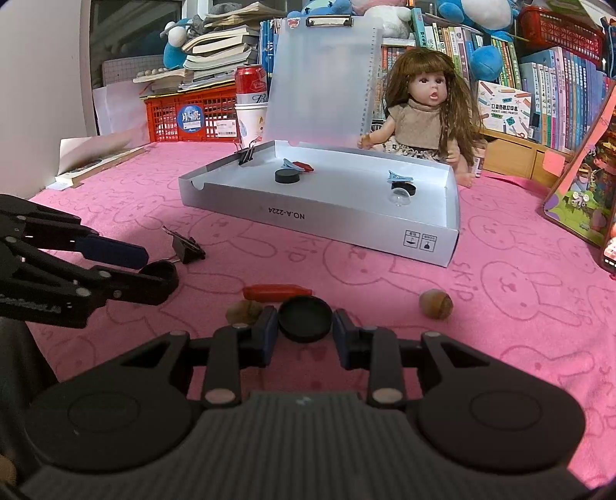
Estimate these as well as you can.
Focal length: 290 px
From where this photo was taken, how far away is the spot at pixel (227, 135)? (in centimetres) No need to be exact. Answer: It's about 65 cm away.
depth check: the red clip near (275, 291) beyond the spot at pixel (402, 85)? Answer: No.
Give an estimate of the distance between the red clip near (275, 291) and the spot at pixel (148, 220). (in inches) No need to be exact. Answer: My estimate is 8 in.
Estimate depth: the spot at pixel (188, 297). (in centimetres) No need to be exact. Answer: It's roughly 19 cm from the lens.
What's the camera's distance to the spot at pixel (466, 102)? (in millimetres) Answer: 390 mm.
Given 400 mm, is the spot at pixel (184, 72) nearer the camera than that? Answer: No.
